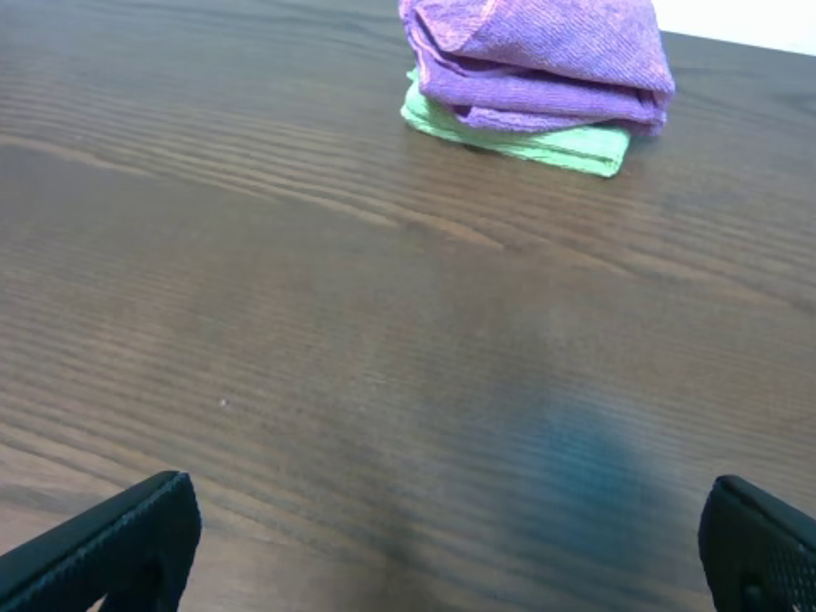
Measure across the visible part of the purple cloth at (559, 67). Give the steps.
True size ≈ 14.7 cm
Edge pixels: (419, 67), (667, 67)
Size in the image = 667 - 419 = 248 px
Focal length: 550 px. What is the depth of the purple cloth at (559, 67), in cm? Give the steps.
Depth = focal length × true size / size in the image = 550 × 14.7 / 248 = 32.6 cm
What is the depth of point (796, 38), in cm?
51.4
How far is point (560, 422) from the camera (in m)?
0.244
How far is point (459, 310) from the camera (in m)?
0.282
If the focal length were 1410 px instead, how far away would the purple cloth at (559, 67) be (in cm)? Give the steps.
Depth = focal length × true size / size in the image = 1410 × 14.7 / 248 = 83.6 cm
